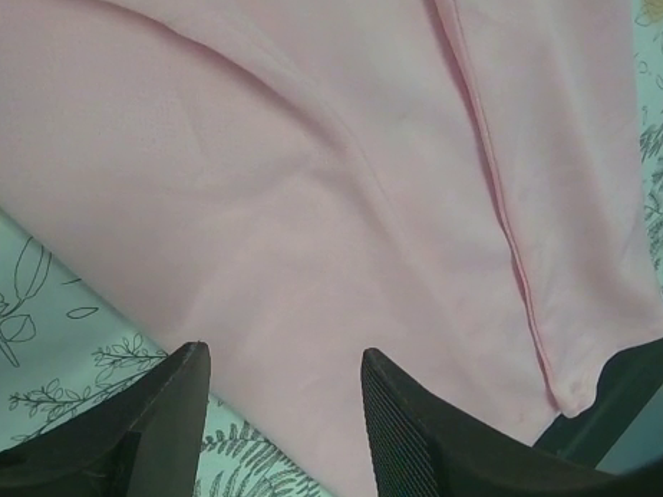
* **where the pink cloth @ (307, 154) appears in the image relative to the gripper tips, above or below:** above
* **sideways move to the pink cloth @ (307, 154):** 0.8 centimetres to the right
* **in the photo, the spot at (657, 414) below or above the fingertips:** below
